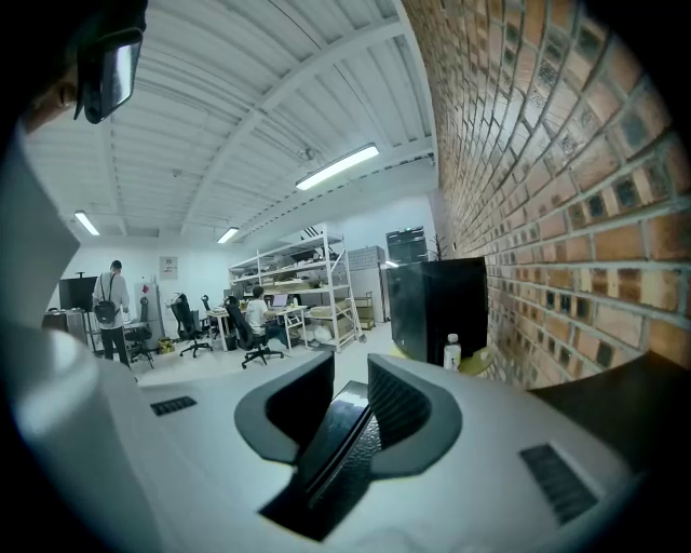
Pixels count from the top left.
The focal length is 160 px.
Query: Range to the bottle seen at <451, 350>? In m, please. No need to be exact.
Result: roughly 0.55m
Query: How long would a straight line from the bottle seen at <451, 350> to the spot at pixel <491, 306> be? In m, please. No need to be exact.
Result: roughly 0.49m
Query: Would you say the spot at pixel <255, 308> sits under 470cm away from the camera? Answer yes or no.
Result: yes
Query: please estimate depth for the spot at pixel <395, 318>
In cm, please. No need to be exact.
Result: roughly 92cm
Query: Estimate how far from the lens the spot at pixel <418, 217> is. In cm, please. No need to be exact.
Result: roughly 356cm
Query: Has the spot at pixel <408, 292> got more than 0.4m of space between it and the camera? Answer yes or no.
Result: yes
